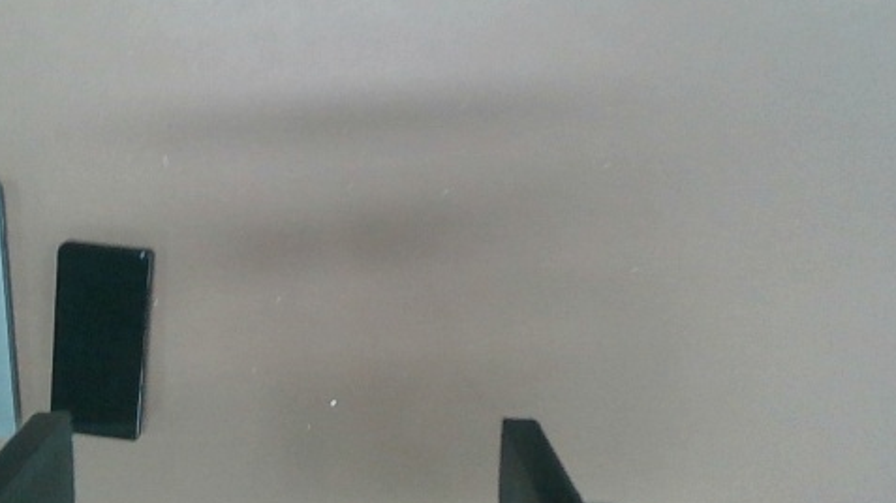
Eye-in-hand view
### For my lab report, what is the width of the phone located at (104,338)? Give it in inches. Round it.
About 3 inches, judging by the image.

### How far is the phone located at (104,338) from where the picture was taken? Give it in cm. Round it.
It's 57 centimetres away.

